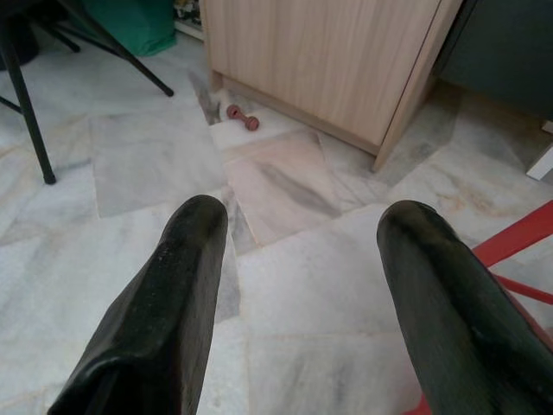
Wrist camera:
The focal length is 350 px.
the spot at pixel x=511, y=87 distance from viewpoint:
31 inches
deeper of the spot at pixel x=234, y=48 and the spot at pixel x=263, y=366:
The spot at pixel x=234, y=48
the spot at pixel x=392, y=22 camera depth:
26 inches
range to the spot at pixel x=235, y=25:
34 inches
